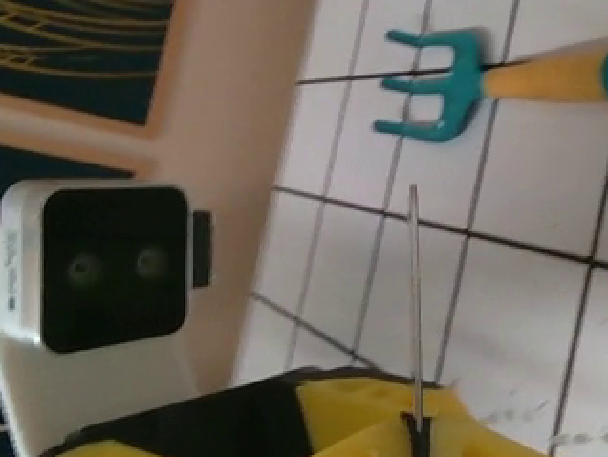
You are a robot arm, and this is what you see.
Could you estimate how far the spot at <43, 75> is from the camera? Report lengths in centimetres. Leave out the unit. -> 69.1
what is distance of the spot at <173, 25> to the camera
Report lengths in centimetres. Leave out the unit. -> 72.6
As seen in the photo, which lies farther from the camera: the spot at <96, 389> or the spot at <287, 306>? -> spot at <287, 306>
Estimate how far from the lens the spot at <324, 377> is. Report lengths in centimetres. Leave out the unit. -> 21.6
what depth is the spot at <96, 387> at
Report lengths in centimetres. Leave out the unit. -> 20.3
